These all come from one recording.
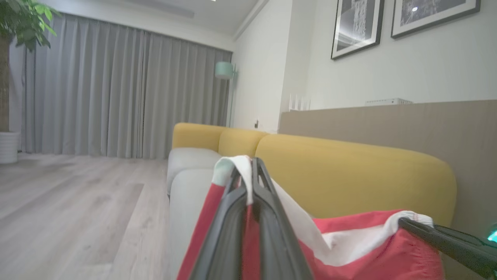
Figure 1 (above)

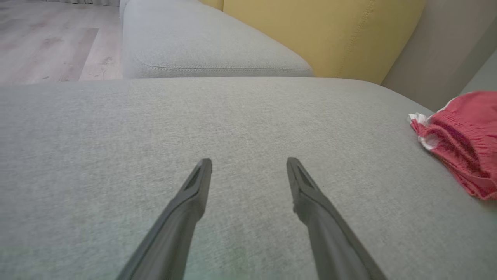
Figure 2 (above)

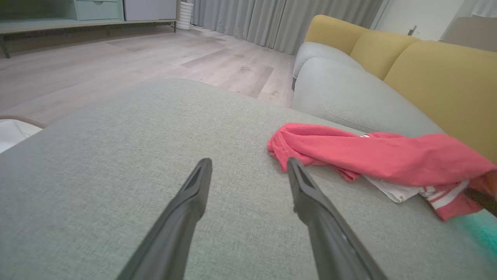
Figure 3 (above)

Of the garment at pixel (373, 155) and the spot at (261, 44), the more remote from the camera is the spot at (261, 44).
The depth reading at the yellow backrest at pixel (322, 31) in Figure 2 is 2.1 ft.
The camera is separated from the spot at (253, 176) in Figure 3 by 0.8 ft.
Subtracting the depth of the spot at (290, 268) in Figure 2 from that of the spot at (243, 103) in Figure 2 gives 0.4 ft.
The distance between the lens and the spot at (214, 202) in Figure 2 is 0.4 ft.
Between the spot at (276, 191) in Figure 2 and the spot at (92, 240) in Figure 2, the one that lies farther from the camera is the spot at (276, 191) in Figure 2.
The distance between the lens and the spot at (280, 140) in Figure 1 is 4.3 ft.
